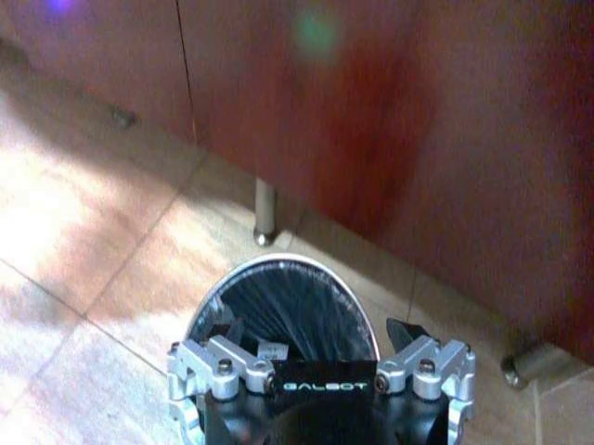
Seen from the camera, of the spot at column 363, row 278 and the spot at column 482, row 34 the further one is the spot at column 363, row 278.
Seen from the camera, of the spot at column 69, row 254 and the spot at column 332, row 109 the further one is the spot at column 69, row 254.
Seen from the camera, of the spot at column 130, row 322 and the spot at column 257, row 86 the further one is the spot at column 130, row 322.
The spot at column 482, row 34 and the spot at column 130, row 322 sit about 0.693 metres from each other.
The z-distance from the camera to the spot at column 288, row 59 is 0.406 metres.
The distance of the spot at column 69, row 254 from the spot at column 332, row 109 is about 0.653 metres.
